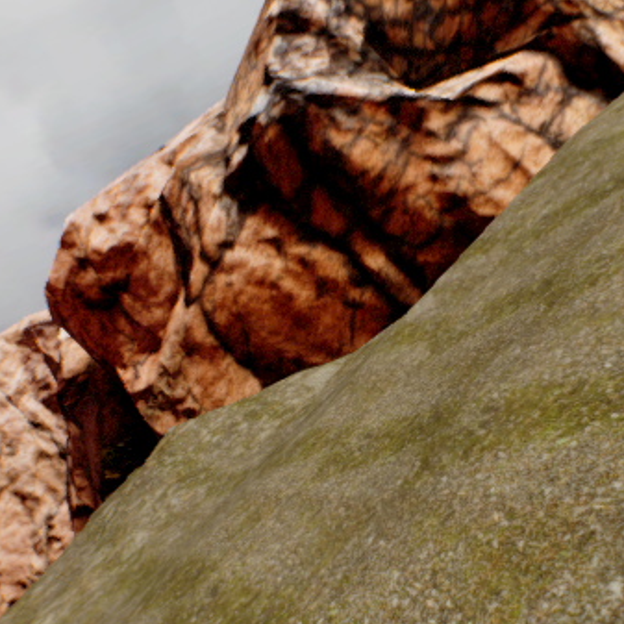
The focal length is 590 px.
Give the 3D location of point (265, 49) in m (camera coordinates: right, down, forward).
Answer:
(-1.48, -9.51, 24.04)

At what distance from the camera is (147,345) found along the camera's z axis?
27.3 meters

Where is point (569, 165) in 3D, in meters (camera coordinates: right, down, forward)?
(6.19, -3.45, 14.03)

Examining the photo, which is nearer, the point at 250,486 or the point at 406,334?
the point at 250,486

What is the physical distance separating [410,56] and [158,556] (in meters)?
18.4

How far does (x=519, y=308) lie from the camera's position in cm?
897

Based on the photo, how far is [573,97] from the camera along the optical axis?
61.0 feet

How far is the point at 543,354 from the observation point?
260 inches

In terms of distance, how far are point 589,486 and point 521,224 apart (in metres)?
9.98

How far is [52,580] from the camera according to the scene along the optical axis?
2108cm

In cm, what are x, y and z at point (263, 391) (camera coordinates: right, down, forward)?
(-171, 311, 2263)

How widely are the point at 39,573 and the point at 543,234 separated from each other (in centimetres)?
5402

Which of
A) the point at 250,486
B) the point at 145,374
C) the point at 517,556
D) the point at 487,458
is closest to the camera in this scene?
the point at 517,556

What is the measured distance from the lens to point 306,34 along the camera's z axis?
23438 millimetres

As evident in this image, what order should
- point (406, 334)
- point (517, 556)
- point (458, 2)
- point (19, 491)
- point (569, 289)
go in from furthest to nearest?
point (19, 491), point (458, 2), point (406, 334), point (569, 289), point (517, 556)

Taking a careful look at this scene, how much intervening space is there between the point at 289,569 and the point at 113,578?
38.1ft

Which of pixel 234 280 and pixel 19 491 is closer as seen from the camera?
pixel 234 280

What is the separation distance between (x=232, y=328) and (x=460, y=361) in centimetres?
1511

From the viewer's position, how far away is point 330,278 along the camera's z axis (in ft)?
69.5

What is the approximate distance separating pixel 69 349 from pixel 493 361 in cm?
3351

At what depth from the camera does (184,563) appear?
9.95 meters

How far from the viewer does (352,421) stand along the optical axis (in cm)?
1035
